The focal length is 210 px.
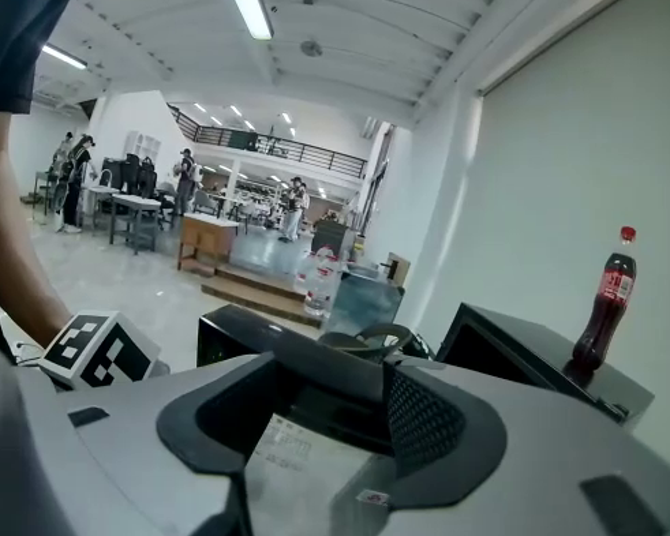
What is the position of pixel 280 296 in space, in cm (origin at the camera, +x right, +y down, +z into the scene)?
(-61.5, 32.9, 228.3)

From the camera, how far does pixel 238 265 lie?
2545mm

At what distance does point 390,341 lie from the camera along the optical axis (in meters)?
1.509

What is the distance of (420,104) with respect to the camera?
6.144ft

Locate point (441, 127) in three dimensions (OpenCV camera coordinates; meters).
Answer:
(0.941, -1.213, 1.467)

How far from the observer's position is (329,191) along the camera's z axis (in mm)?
4108

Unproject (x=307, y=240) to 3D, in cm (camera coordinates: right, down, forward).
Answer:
(-47.5, -47.3, 354.4)

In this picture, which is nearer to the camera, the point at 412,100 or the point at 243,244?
the point at 412,100

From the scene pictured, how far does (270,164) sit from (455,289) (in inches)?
157.95

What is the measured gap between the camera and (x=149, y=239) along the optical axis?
7.945 ft

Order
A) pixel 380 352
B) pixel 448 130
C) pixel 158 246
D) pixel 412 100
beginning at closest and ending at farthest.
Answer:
pixel 380 352 < pixel 448 130 < pixel 412 100 < pixel 158 246

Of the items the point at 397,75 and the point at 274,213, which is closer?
the point at 397,75

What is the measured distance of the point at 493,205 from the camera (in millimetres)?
1033

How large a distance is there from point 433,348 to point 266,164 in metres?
4.216

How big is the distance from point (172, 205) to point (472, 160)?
4.240m

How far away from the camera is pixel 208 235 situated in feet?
7.142

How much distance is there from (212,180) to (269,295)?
10.880 ft

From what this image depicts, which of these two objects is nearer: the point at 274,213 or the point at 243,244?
the point at 243,244

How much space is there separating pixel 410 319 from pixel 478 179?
3.851 feet

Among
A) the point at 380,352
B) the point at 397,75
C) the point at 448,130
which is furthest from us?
the point at 397,75

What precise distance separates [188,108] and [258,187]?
2.494 m

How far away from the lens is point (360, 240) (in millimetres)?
3866

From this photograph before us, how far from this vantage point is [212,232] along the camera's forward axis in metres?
2.172
